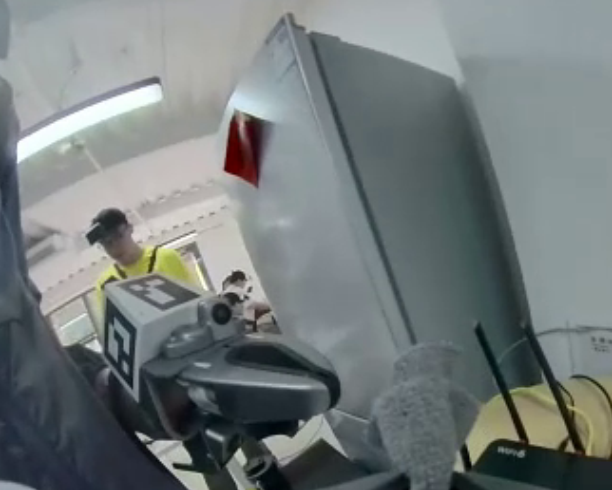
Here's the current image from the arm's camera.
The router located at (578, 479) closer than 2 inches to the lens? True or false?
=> False
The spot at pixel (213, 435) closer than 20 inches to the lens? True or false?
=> True
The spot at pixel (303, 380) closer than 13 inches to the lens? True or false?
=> True
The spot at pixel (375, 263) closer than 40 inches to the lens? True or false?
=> True
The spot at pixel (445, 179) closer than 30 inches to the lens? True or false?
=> True
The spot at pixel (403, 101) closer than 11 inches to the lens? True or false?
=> False
